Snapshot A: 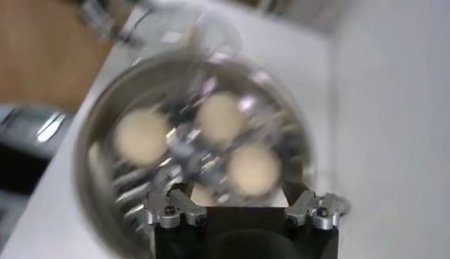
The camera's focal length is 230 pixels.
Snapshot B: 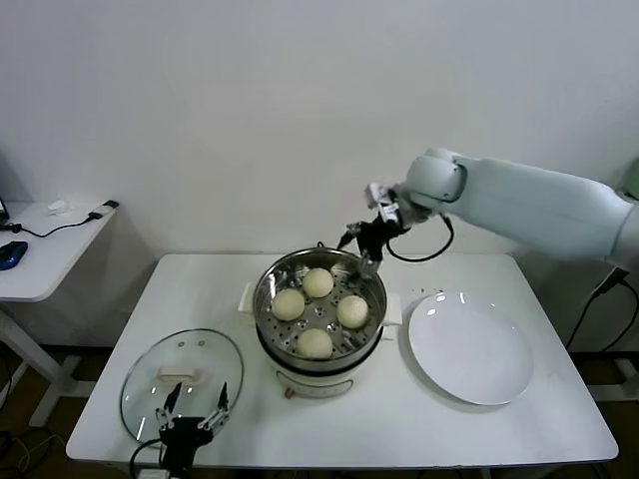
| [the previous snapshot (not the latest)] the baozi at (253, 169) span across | 69mm. |
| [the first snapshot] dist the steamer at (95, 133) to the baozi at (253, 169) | 210mm. |
